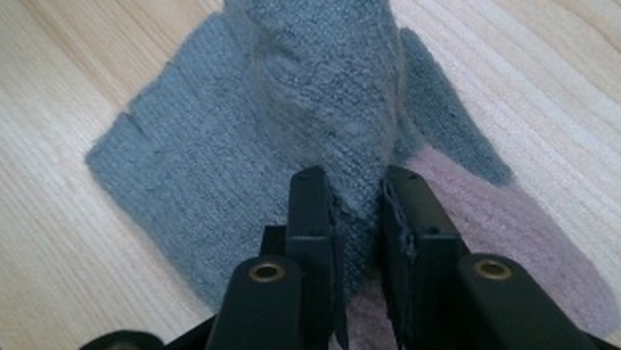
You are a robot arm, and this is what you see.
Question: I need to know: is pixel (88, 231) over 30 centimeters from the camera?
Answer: No

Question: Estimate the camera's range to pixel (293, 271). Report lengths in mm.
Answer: 69 millimeters

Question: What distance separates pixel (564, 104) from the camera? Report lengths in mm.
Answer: 149 millimeters

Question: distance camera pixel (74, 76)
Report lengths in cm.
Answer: 16.1 centimeters

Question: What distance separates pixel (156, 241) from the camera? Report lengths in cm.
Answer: 14.2 centimeters

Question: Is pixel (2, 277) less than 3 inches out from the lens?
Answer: No

